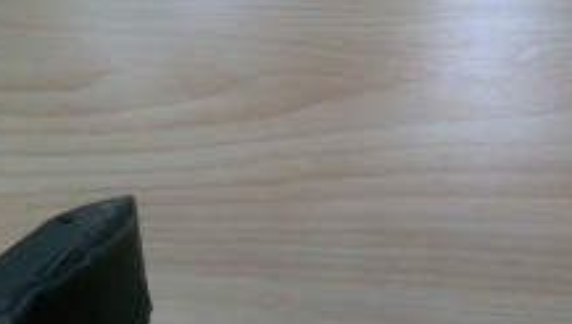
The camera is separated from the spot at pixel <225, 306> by 141 millimeters.
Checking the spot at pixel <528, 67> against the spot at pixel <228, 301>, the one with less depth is the spot at pixel <228, 301>.
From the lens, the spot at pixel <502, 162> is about 162 millimeters away.
